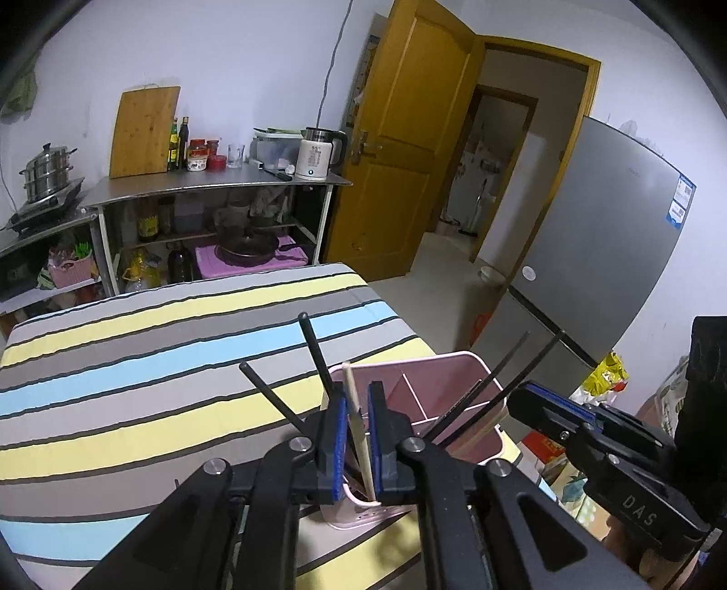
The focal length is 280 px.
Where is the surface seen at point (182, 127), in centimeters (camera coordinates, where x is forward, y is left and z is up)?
(88.9, 83.6, 89.8)

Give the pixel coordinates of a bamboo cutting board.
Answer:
(144, 132)

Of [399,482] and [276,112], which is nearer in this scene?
[399,482]

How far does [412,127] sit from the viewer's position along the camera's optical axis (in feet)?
4.22

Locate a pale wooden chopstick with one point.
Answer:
(358, 427)

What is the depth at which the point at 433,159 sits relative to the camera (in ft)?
5.08

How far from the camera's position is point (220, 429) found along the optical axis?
0.858ft

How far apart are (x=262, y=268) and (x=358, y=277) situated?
30.89 inches

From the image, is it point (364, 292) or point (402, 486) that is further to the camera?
point (364, 292)

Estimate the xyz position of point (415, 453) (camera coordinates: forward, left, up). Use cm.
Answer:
(7.4, -1.6, -4.0)

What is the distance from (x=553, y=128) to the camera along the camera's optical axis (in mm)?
1690

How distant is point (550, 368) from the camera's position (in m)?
0.89

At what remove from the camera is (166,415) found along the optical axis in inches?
9.78

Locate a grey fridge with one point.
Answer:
(604, 253)

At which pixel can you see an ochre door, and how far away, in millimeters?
(404, 150), 1374 millimeters

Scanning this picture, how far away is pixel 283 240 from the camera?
54.82 inches

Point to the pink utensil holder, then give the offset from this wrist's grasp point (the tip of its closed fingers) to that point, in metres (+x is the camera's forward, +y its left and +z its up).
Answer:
[459, 376], offset (0.123, -0.096, -0.023)

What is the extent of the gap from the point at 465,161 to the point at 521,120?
39.13 inches

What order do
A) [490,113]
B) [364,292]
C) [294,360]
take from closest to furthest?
[294,360], [364,292], [490,113]

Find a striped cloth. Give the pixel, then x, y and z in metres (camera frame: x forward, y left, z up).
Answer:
(150, 363), at (0.291, 0.277, -0.061)

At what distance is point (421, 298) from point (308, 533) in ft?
6.18

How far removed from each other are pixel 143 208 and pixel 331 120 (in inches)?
45.20

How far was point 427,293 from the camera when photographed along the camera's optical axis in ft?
6.75
